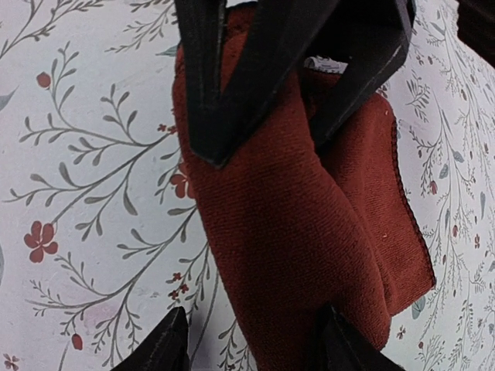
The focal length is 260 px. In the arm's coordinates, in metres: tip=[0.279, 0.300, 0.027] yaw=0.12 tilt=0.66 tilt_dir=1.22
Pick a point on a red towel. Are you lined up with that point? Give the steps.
Red towel: at (308, 231)
Where the gripper would land if it went straight down: (252, 318)
Offset right in the picture ~ 0.011 m
Offset up in the picture ~ 0.034 m
Picture right, in the arm's axes = (cos(yaw), sin(yaw)) = (cos(0.12), sin(0.12)) = (0.993, 0.120)
Picture up, in the arm's axes = (-sin(yaw), cos(yaw)) = (-0.120, 0.993)
Move = offset right * picture right + offset up * picture up = 0.011 * (0.993, 0.120) + 0.034 * (-0.120, 0.993) = (0.007, 0.035) m
New position = tip + move = (0.279, 0.300) + (0.007, 0.035) = (0.286, 0.335) m
Length of the move = sqrt(0.007**2 + 0.035**2) = 0.036 m
Lined up (within 0.02 m)? 0.036 >= 0.02, so no
